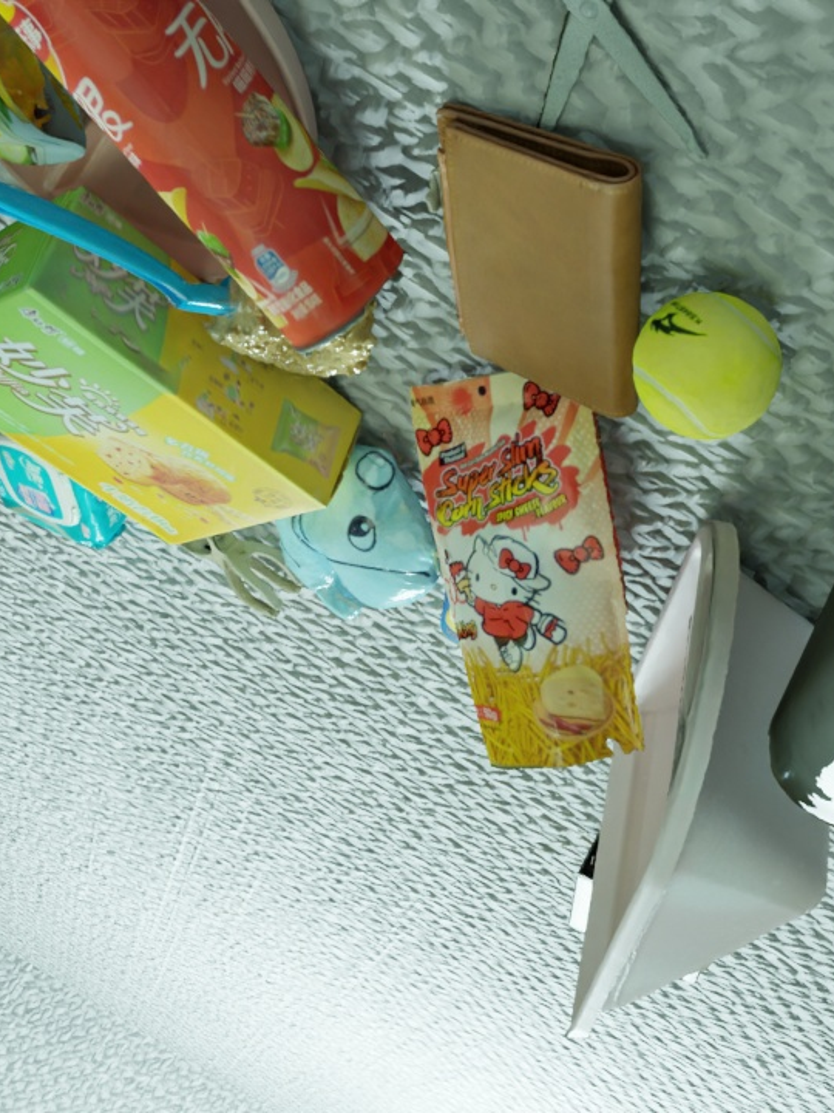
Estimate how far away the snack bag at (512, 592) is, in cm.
74.9
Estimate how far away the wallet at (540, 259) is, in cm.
64.4
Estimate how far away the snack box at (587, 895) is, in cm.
109.4
